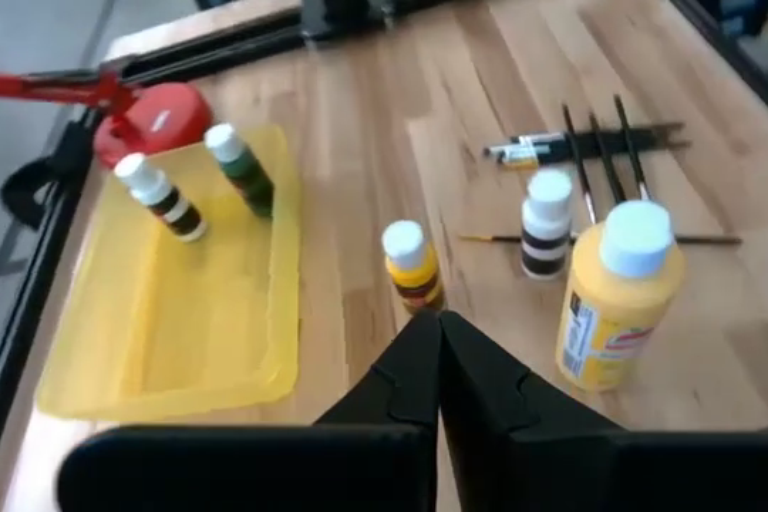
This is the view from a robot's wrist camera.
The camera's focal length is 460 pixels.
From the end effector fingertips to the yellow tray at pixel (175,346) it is 37 cm.
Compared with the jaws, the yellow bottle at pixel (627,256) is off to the right.
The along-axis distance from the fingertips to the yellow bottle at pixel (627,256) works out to 9 cm.
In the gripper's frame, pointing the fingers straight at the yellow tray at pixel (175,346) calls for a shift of 21 cm left and 16 cm down.
